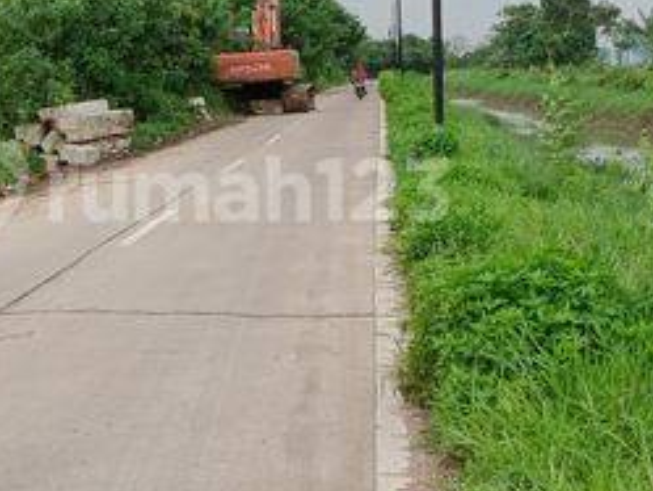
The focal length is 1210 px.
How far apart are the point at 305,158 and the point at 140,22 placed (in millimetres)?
7873

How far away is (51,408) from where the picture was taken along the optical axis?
5.94m

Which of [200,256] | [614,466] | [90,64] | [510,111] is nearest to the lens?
[614,466]

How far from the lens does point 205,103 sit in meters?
36.2

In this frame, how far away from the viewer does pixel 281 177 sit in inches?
713

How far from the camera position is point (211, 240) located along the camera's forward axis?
11.6m

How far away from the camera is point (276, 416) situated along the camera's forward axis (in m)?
5.86

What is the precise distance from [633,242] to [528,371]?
4.48 m

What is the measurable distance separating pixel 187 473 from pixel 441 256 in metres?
4.28

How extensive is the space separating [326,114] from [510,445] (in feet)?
113

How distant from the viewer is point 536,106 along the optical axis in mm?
48142

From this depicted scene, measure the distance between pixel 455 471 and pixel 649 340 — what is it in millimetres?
1246

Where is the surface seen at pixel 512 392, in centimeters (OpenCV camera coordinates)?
(79, 63, 536)

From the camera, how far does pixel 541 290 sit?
6.38m

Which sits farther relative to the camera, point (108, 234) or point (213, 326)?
point (108, 234)

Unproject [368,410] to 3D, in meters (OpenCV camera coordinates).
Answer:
(0.19, 0.80, 5.97)

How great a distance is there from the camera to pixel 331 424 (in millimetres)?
5751

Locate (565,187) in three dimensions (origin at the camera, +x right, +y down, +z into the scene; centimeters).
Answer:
(299, -74, 1571)

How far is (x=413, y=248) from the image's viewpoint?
9754mm

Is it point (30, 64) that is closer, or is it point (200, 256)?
point (200, 256)

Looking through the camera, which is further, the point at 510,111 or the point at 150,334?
the point at 510,111

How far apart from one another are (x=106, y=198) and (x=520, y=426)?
463 inches

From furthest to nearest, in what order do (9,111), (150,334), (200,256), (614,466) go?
(9,111) > (200,256) > (150,334) > (614,466)
